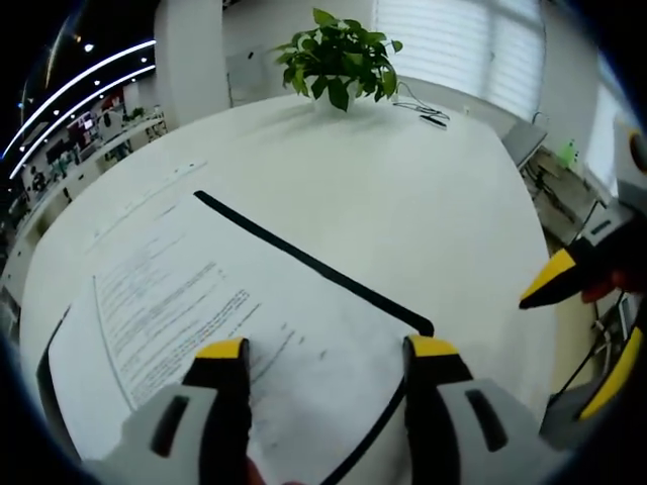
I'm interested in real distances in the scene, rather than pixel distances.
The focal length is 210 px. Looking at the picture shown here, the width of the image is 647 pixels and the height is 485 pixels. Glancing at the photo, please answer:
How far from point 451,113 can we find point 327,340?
1.394 metres

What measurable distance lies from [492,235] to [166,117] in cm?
319.3

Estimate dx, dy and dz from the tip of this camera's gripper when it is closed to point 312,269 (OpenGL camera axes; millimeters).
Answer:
(-14, 37, -54)

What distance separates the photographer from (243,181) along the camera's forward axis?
0.273 m

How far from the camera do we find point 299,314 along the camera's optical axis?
0.134m

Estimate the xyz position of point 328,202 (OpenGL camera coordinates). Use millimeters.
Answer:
(2, 45, -235)

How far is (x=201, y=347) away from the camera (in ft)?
0.369

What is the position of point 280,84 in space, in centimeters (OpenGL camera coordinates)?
(-60.1, 208.4, -218.9)

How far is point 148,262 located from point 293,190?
0.189 m

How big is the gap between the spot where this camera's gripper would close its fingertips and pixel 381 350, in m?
0.031

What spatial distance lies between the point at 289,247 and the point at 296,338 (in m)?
0.087

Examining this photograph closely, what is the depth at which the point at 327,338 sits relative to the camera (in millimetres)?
122

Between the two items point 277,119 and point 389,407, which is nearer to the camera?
point 389,407

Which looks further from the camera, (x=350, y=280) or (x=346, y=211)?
(x=346, y=211)

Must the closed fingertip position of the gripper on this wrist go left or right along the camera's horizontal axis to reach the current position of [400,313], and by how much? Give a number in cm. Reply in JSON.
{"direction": "right", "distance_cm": 5.0}

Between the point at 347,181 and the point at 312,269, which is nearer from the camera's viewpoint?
the point at 312,269

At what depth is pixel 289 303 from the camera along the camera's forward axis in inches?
5.50

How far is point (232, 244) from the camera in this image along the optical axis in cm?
17.9

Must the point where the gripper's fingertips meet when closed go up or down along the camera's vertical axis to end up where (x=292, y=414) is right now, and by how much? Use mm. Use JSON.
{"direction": "down", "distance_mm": 36}

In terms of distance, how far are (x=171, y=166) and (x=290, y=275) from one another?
1.331 feet

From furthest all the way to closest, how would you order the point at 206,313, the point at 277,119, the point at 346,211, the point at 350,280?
the point at 277,119, the point at 346,211, the point at 350,280, the point at 206,313

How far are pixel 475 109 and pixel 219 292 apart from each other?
91.38 inches

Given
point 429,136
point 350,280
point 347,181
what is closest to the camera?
point 350,280

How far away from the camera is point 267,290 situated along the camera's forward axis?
0.147 metres

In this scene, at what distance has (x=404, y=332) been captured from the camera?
0.406 feet

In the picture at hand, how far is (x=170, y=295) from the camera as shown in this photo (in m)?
0.137

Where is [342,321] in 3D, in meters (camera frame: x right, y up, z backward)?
(0.010, -0.051, -0.130)
